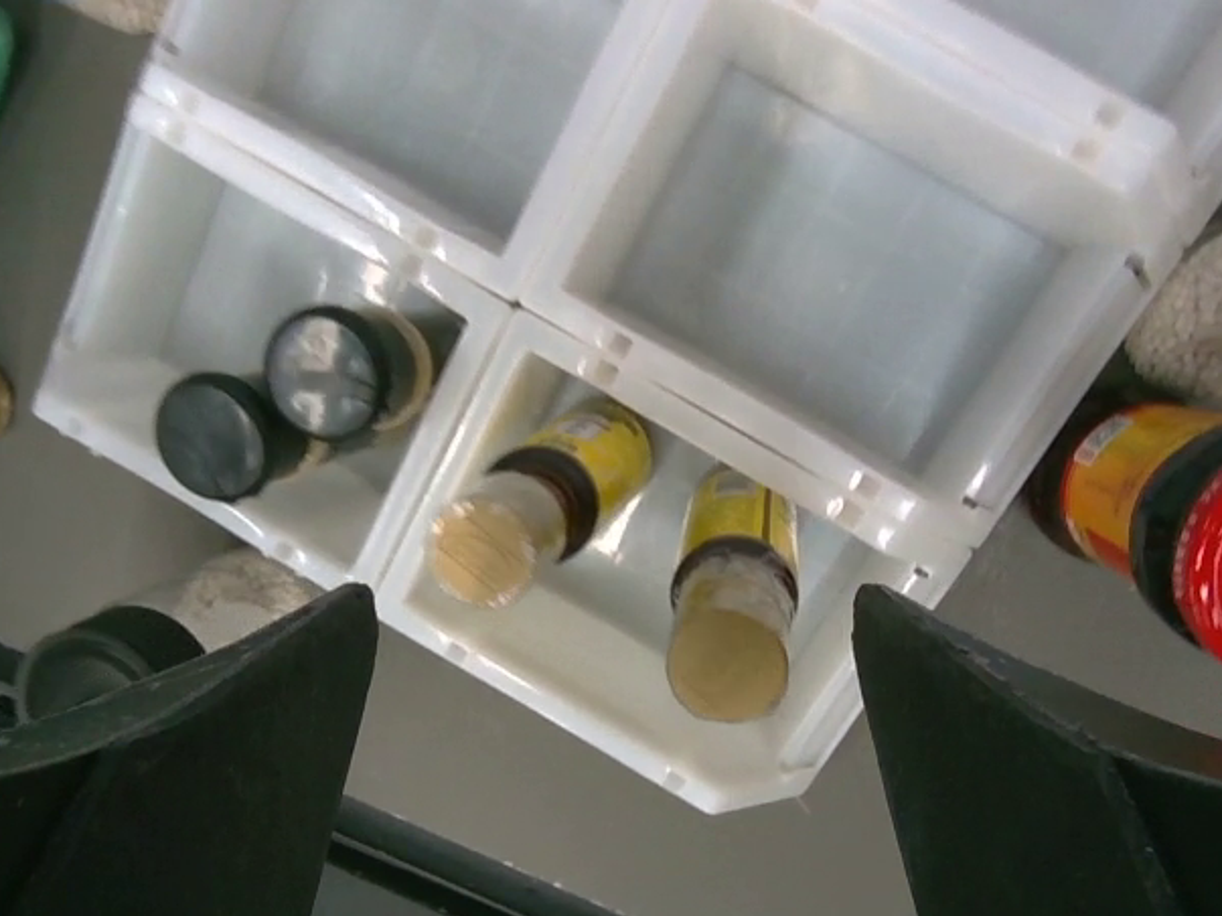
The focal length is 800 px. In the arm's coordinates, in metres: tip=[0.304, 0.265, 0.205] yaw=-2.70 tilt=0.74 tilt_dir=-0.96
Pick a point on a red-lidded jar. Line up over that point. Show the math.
Red-lidded jar: at (1158, 491)
Spot straight below the gripper: (687, 478)
Error right in the picture ~ 0.131 m
Error up in the picture ~ 0.013 m
Picture right, in the arm's axes = (cos(yaw), sin(yaw)) = (cos(-2.70), sin(-2.70)) = (-0.904, -0.427)
Picture up, in the arm's axes = (-sin(yaw), cos(yaw)) = (0.427, -0.904)
Move = error right * picture right + error up * picture up = 0.131 * (-0.904, -0.427) + 0.013 * (0.427, -0.904) = (-0.113, -0.068) m
New position = tip + move = (0.304, 0.265) + (-0.113, -0.068) = (0.191, 0.197) m
Length of the move = sqrt((-0.113)**2 + (-0.068)**2) = 0.132 m
Lined up already (within 0.02 m)? 0.132 >= 0.02, so no
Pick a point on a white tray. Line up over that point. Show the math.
White tray: at (209, 244)
Spot straight below the gripper: (687, 478)
Error right in the picture ~ -0.207 m
Error up in the picture ~ 0.097 m
Picture right, in the arm's axes = (cos(yaw), sin(yaw)) = (cos(-2.70), sin(-2.70)) = (-0.904, -0.427)
Picture up, in the arm's axes = (-sin(yaw), cos(yaw)) = (0.427, -0.904)
Move = error right * picture right + error up * picture up = -0.207 * (-0.904, -0.427) + 0.097 * (0.427, -0.904) = (0.229, 0.001) m
New position = tip + move = (0.304, 0.265) + (0.229, 0.001) = (0.533, 0.266) m
Length of the move = sqrt(0.229**2 + 0.001**2) = 0.229 m
Lined up already (within 0.02 m)? 0.229 >= 0.02, so no
